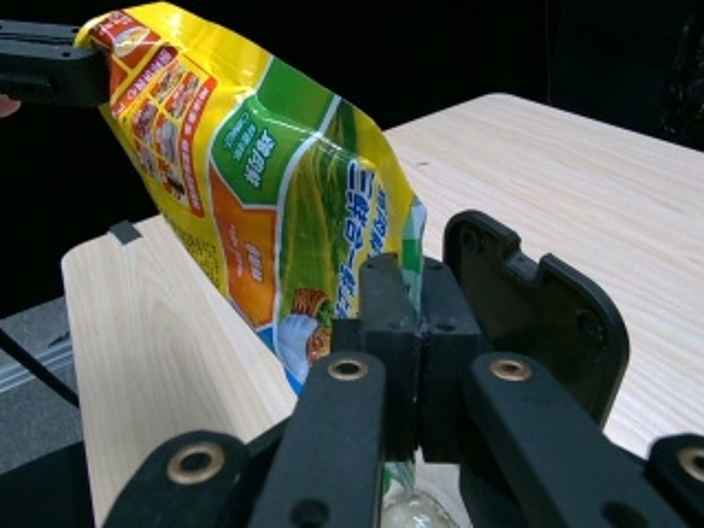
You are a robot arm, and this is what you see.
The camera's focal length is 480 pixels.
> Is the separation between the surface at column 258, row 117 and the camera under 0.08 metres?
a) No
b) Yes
a) No
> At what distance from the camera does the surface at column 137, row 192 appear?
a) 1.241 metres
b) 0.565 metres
a) 1.241 metres
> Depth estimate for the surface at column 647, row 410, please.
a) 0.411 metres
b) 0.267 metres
b) 0.267 metres
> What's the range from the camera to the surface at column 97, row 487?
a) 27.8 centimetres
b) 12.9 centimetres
a) 27.8 centimetres
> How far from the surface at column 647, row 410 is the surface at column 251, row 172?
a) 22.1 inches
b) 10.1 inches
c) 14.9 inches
b) 10.1 inches
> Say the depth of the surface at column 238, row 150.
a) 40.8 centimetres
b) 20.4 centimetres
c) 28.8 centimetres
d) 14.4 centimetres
d) 14.4 centimetres
